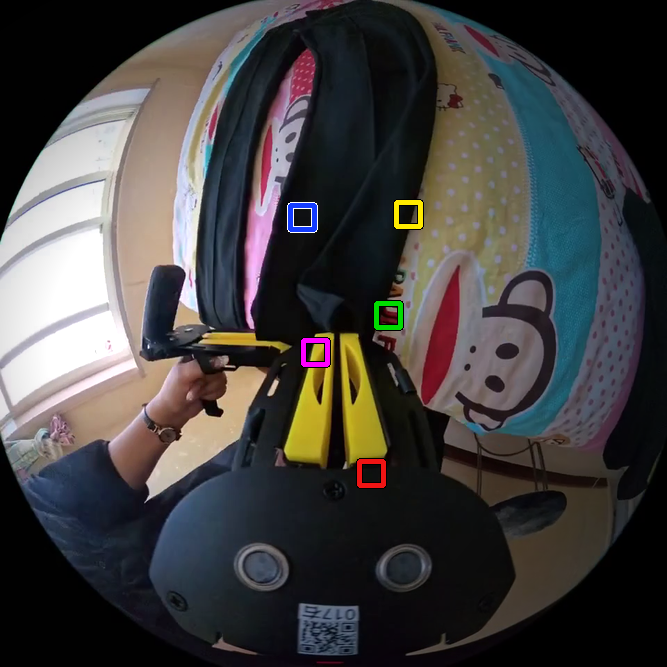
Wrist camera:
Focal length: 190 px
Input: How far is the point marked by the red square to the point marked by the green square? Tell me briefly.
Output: I'd say 144 mm.
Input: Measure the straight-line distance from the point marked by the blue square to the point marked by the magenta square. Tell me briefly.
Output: That's roughly 127 mm.
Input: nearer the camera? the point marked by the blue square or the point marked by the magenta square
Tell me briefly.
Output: The point marked by the magenta square is closest.
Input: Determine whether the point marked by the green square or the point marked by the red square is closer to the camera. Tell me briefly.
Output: That's the point marked by the red square.
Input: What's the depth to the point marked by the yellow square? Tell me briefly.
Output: The camera is 131 mm from the point marked by the yellow square.
